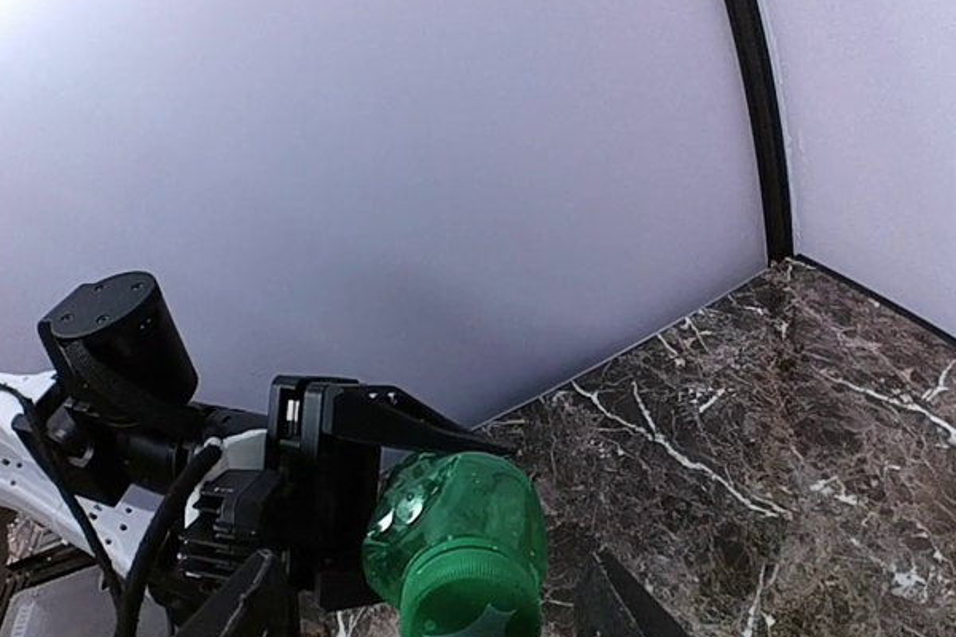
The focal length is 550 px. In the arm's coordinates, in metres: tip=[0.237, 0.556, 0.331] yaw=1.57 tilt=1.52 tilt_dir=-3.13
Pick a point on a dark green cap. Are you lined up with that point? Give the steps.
Dark green cap: at (469, 604)
Where the gripper would land if lowered straight down: (445, 596)
Gap right in the image ~ 0.003 m
Gap up in the image ~ 0.000 m
Image right, in the arm's axes = (cos(yaw), sin(yaw)) = (cos(1.57), sin(1.57)) = (0.001, 1.000)
Image up, in the arm's axes = (-sin(yaw), cos(yaw)) = (-1.000, 0.001)
Move = gap right * image right + gap up * image up = 0.003 * (0.001, 1.000) + 0.000 * (-1.000, 0.001) = (0.000, 0.003) m
Target = tip + move = (0.237, 0.556) + (0.000, 0.003) = (0.237, 0.559) m
Distance to move = sqrt(0.000**2 + 0.003**2) = 0.003 m
Lined up (within 0.02 m)? 0.003 < 0.02, so yes
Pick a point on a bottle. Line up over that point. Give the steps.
Bottle: at (454, 553)
Where the gripper would land if lowered straight down: (445, 596)
Gap right in the image ~ 0.002 m
Gap up in the image ~ 0.011 m
Image right, in the arm's axes = (cos(yaw), sin(yaw)) = (cos(1.57), sin(1.57)) = (0.001, 1.000)
Image up, in the arm's axes = (-sin(yaw), cos(yaw)) = (-1.000, 0.001)
Move = gap right * image right + gap up * image up = 0.002 * (0.001, 1.000) + 0.011 * (-1.000, 0.001) = (-0.011, 0.002) m
Target = tip + move = (0.237, 0.556) + (-0.011, 0.002) = (0.226, 0.558) m
Distance to move = sqrt((-0.011)**2 + 0.002**2) = 0.011 m
Already lined up (within 0.02 m)? 0.011 < 0.02, so yes
